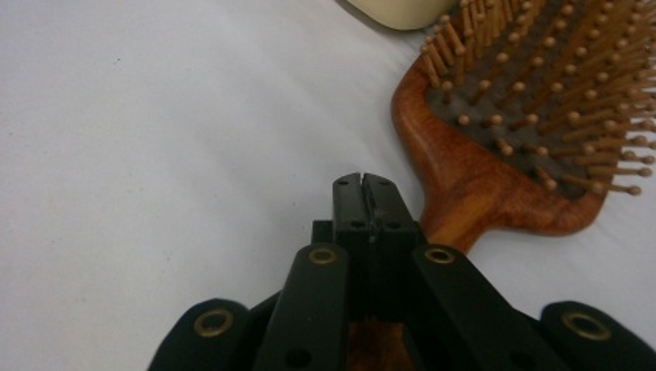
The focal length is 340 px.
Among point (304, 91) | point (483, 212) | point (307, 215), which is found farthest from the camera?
point (304, 91)

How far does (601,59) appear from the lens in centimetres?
10.0

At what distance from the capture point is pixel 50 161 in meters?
0.108

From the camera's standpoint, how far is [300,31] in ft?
0.482

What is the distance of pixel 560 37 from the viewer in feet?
0.355

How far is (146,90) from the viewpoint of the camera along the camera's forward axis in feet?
0.406

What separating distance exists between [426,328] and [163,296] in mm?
75

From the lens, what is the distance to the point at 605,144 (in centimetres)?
9.6

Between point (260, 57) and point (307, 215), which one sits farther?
point (260, 57)

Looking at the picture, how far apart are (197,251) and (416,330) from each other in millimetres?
70

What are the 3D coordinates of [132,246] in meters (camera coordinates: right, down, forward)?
(-0.059, 0.019, 0.102)

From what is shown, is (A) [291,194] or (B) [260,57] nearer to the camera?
(A) [291,194]

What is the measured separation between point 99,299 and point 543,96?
14.4 centimetres

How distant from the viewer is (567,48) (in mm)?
105

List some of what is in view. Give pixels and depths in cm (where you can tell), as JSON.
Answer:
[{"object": "cup", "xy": [403, 11]}, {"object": "brush", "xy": [533, 101], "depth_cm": 10.3}]

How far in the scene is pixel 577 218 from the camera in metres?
0.097

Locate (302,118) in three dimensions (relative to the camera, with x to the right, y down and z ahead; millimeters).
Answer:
(-10, -26, 129)

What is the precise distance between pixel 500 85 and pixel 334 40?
7.4 cm
